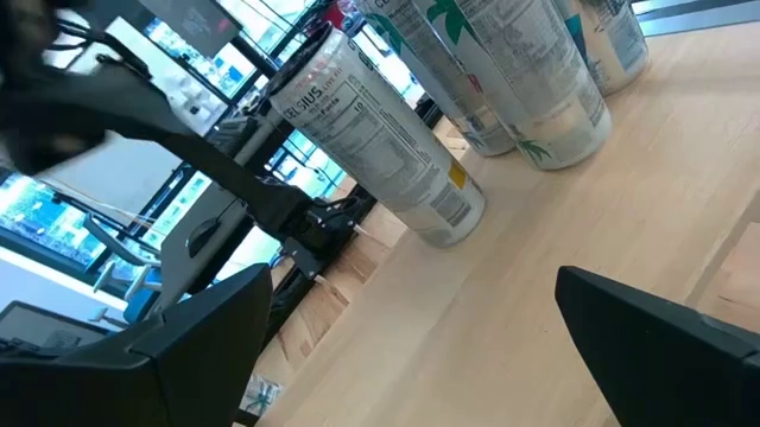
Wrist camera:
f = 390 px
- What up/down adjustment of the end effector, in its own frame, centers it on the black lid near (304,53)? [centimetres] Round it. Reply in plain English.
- The up/down offset of the black lid near (304,53) from the tool axis, in the gripper's own frame, is 6 cm up.
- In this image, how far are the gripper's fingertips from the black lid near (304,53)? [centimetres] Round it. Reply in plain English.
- The distance separating the black lid near (304,53) from the fingertips is 15 cm.
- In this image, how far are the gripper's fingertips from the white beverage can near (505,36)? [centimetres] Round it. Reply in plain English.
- The distance separating the white beverage can near (505,36) from the fingertips is 14 cm.
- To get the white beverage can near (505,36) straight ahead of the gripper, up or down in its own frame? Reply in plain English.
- In the gripper frame, pointing straight at the white beverage can near (505,36) requires the gripper to move up.
